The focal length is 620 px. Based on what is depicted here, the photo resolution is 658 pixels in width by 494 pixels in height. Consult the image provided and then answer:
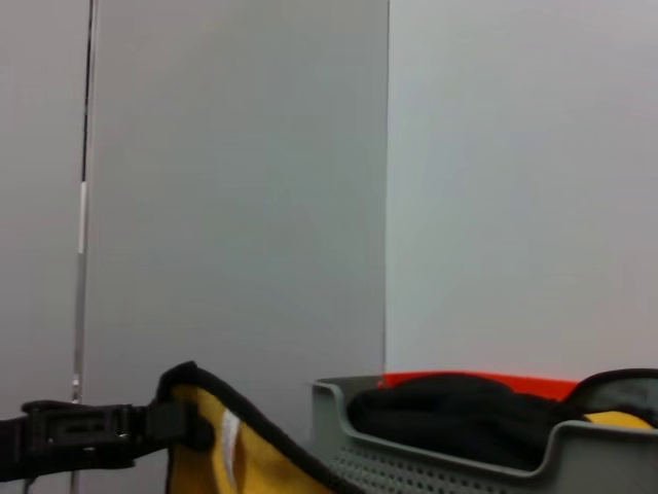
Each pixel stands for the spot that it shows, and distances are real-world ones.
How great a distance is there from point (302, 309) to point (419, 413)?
32.9cm

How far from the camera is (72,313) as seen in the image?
0.65 metres

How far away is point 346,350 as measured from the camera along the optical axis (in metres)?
0.84

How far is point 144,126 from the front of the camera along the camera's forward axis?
694mm

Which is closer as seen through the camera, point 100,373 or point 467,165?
point 100,373

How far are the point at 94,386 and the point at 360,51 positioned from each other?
546mm

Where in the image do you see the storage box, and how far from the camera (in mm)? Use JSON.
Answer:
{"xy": [462, 411], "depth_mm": 467}

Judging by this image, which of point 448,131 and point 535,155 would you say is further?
point 448,131

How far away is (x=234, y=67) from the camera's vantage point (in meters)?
0.75

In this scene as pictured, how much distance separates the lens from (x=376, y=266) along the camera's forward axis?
870 mm

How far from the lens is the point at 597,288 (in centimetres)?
65.0

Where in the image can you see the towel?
[269, 465]

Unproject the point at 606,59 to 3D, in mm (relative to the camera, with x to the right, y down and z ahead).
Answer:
(283, -200, 659)

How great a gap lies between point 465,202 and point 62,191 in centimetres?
46.5

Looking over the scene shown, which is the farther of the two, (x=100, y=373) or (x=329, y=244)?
(x=329, y=244)

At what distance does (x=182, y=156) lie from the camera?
2.350 ft

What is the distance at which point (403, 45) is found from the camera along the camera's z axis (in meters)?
0.88

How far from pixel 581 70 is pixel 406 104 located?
252 mm

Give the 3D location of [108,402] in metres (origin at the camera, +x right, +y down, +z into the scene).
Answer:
(-0.242, 0.163, 0.670)
